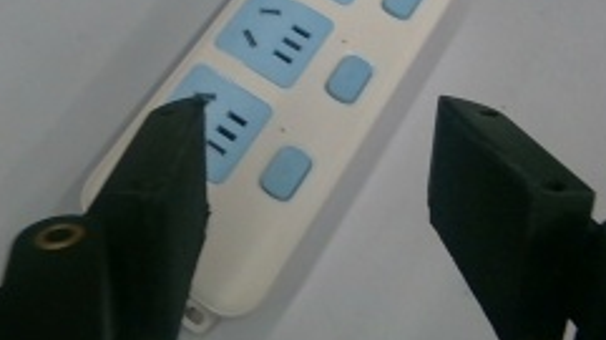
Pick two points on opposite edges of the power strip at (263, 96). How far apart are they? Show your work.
Actual size ≈ 7.0 cm
Endpoints: (196, 46), (351, 163)
Apparent size = sqrt((351 - 196)^2 + (163 - 46)^2) = 194 px
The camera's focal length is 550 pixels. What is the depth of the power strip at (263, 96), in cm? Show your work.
Depth = focal length * actual size / apparent size = 550 * 7.0 / 194 = 19.8 cm
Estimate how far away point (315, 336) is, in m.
0.20
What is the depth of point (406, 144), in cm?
22.3
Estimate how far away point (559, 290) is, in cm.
7.5
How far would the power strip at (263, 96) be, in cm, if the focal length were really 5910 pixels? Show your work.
Depth = focal length * actual size / apparent size = 5910 * 7.0 / 194 = 213.2 cm
